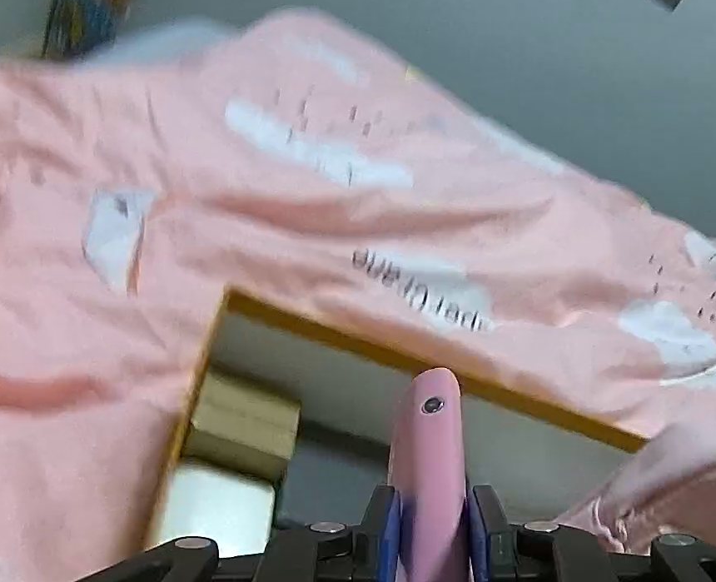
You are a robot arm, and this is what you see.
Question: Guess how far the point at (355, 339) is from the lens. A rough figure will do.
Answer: Approx. 33 cm

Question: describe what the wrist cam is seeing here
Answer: The gripper is holding a pink, rounded object with a small dark round spot near its tip. Behind it is an open box or drawer with a tan edge, holding a tan box and a white item. Rumpled pink fabric with white cloud shapes surrounds it, with a grey-blue wall behind.

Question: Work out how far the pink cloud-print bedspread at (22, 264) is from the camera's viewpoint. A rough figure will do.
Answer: Approx. 37 cm

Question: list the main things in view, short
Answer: black gripper fingers, pink rounded object, tan-edged open box or drawer, tan box, white item, pink printed fabric, wall

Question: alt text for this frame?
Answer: Gripper holding a pink object over an open container by pink bedding

